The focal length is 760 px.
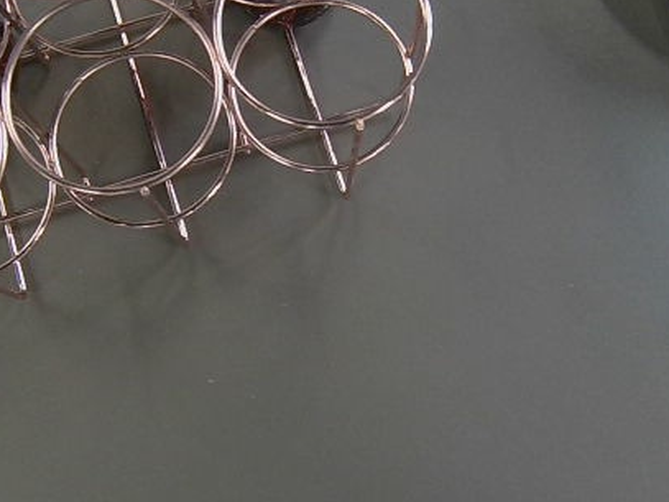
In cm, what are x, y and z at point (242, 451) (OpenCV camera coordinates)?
(-4.7, 10.1, 38.4)

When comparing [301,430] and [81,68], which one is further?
[81,68]

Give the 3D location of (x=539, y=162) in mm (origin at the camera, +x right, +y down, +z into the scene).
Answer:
(111, -48, 419)

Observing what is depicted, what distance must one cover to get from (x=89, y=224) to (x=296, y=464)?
16.7 cm

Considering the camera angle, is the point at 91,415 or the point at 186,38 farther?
the point at 186,38

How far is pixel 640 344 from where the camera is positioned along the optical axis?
402 mm

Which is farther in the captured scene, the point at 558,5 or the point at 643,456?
the point at 558,5

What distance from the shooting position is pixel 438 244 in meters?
0.41

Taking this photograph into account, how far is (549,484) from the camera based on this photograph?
38.7 cm

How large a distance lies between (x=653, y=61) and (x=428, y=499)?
0.876 feet

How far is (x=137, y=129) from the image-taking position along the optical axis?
16.37 inches

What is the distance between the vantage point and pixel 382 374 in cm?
39.4

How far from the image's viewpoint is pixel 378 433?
388mm

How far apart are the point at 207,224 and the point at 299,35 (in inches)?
4.69

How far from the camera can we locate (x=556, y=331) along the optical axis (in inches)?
15.83

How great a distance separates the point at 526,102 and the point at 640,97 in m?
0.06

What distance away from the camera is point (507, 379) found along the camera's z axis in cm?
39.6

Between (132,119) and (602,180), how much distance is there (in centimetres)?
25.7

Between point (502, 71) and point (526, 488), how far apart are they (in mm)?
221

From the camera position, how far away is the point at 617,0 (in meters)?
0.44

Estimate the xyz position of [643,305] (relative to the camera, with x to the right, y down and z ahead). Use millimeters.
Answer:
(161, 28, 406)
